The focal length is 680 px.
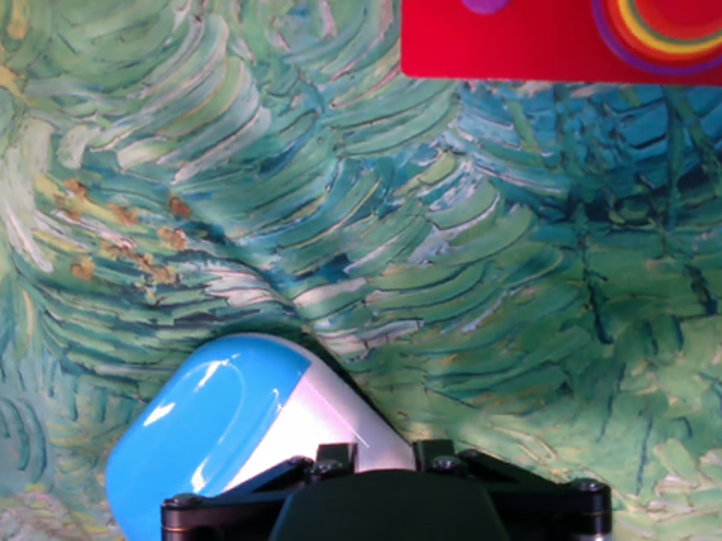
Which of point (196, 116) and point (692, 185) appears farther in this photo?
point (196, 116)

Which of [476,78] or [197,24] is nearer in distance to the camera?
[476,78]

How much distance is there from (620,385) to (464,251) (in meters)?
0.082

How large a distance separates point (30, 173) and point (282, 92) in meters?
0.135

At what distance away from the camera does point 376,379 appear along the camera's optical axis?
0.295 metres

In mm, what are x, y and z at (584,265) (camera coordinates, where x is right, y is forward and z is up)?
(85, 256, 2)

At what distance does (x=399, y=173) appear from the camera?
0.883 ft

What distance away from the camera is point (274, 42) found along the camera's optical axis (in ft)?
0.884

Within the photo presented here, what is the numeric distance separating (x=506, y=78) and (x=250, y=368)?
0.161 metres

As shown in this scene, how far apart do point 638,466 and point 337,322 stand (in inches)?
5.40

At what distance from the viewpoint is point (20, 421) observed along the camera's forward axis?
1.263 feet

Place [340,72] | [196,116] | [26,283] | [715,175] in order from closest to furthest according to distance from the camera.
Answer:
[715,175] → [340,72] → [196,116] → [26,283]

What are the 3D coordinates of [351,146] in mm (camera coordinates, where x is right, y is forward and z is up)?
(-4, 272, 50)

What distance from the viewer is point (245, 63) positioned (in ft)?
0.906

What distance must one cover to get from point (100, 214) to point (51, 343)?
79 mm

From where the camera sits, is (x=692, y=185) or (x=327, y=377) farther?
(x=327, y=377)

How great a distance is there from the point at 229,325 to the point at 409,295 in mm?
90

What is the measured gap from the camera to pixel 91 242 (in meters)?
0.329

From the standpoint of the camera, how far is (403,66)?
0.244m

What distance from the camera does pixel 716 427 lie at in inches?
10.15

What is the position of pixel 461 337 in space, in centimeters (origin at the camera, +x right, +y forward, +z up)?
(4.2, 28.2, -2.8)

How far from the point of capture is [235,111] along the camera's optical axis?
283mm

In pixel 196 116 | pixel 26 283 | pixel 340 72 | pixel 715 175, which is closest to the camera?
pixel 715 175
